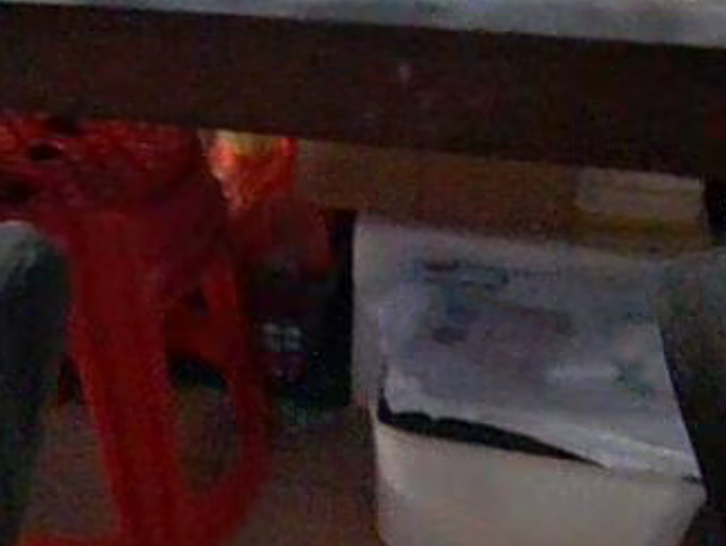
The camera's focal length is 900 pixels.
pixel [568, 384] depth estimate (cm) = 85.6
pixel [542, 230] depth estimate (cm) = 100.0
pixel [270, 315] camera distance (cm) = 112.1
